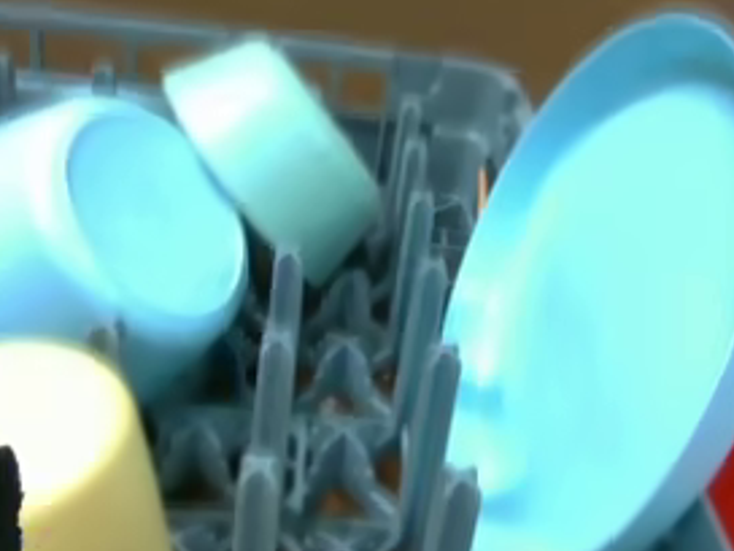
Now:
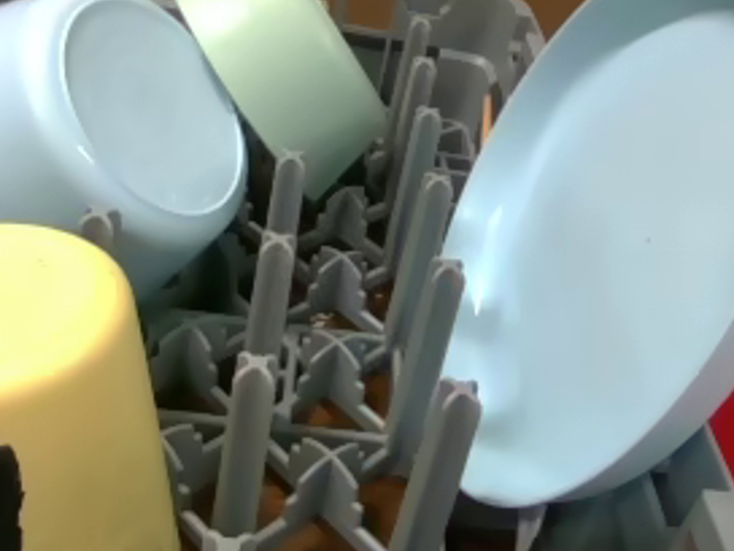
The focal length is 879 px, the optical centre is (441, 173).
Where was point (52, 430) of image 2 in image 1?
[62, 548]
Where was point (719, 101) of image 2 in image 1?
[695, 172]
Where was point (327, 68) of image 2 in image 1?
[321, 161]
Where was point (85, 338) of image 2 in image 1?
[93, 446]
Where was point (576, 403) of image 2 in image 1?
[578, 479]
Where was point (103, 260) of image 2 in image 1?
[108, 372]
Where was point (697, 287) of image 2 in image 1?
[685, 358]
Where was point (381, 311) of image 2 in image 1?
[388, 393]
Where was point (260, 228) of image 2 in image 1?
[263, 320]
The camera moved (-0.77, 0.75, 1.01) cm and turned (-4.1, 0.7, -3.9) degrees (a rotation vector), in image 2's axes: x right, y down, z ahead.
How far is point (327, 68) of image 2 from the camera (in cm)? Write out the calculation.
Same point in image 1: (321, 161)
Lens distortion: small
Corrected for the turn = (321, 161) rotated by (4.1, -0.7, 3.9) degrees = (313, 89)
Shift in y = 89 - 68 = 21 px
Pixels from centre = 89 - 173 = -84 px
Depth = (focal length * move down - pixels from centre * move ahead) / shift = (879 * 0.75 - (-84) * 1.01) / 21 = (659.25 - (-84.84)) / 21 = 744.09 / 21 = 35.4 cm
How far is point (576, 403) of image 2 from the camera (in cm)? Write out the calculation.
Same point in image 1: (578, 479)
Lens distortion: small
Corrected for the turn = (578, 479) rotated by (4.1, -0.7, 3.9) degrees = (546, 418)
Shift in x = 546 - 576 = -30 px
Pixels from centre = 546 - 441 = 105 px
Depth = (focal length * move right - pixels from centre * move ahead) / shift = (879 * (-0.77) - 105 * 1.01) / (-30) = (-676.83 - 106.05) / (-30) = -782.88 / (-30) = 26.1 cm
